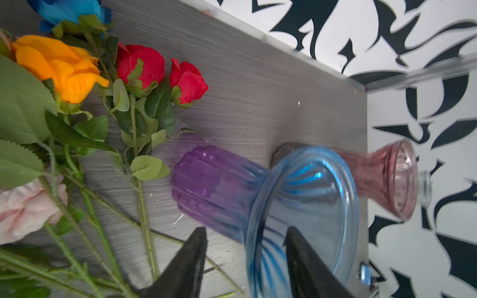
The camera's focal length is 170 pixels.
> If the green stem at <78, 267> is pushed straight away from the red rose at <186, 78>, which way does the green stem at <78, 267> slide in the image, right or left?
left
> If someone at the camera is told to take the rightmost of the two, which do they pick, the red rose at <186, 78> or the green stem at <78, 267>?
the red rose
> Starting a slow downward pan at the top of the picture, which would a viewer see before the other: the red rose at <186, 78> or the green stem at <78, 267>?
the red rose
